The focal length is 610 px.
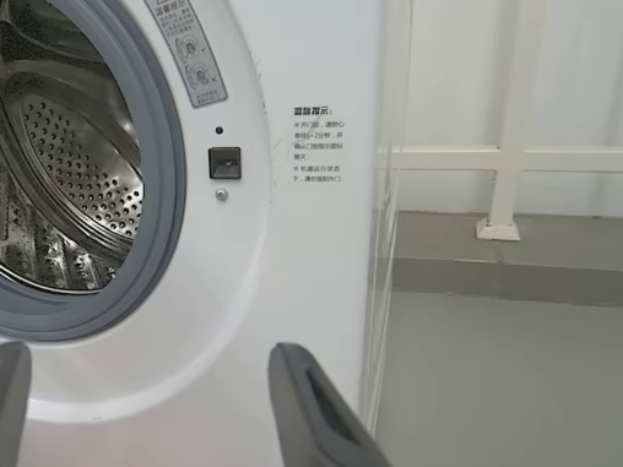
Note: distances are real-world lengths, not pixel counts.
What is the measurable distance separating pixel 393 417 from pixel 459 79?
64.7 centimetres

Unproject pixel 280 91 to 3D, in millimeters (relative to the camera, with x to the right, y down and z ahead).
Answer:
(-20, -85, 374)

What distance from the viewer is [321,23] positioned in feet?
1.173

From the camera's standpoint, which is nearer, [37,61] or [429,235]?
[37,61]

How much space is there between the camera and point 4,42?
669 millimetres

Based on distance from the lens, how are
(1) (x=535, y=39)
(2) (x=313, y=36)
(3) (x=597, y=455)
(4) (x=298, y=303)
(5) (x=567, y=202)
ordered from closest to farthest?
(2) (x=313, y=36) → (4) (x=298, y=303) → (3) (x=597, y=455) → (1) (x=535, y=39) → (5) (x=567, y=202)

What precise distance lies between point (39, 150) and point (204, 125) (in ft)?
1.420

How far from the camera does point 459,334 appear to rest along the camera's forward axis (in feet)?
3.659

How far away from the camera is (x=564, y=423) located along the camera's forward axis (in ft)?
2.981

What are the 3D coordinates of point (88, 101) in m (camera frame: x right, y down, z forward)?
(-0.271, -0.168, 0.709)

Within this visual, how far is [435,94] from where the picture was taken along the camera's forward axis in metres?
1.234

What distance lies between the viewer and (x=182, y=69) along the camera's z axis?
0.394 m

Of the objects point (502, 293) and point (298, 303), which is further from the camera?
point (502, 293)

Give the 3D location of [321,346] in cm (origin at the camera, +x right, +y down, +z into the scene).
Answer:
(0.6, 7.9, 43.4)

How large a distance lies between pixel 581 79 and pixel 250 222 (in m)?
0.960

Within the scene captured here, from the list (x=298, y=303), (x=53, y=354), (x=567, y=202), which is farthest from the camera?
(x=567, y=202)

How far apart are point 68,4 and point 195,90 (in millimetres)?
105

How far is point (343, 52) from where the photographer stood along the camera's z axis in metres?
0.362

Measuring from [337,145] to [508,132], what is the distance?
0.860 metres

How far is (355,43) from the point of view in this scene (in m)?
0.360

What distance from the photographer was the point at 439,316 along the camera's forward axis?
3.784 ft

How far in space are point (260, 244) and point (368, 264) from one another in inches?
2.89

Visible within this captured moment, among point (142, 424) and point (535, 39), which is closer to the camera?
point (142, 424)
